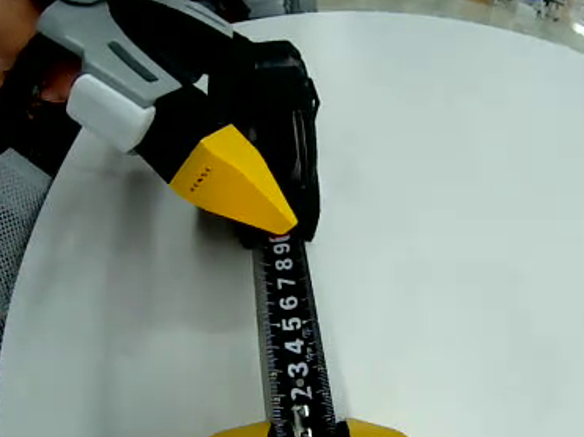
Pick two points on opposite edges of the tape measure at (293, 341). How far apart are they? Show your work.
Real span: about 2.2 cm
Edges: (261, 347), (320, 337)
Span in the image = sqrt((320 - 261)^2 + (347 - 337)^2) = 60 px
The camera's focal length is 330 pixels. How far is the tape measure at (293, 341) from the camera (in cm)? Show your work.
Depth = focal length * real span / span in the image = 330 * 2.2 / 60 = 12.1 cm
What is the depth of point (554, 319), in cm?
13.7
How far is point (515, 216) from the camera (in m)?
0.170
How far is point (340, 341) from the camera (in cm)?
14.2
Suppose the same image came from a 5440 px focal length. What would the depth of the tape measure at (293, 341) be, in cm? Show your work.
Depth = focal length * real span / span in the image = 5440 * 2.2 / 60 = 199.5 cm
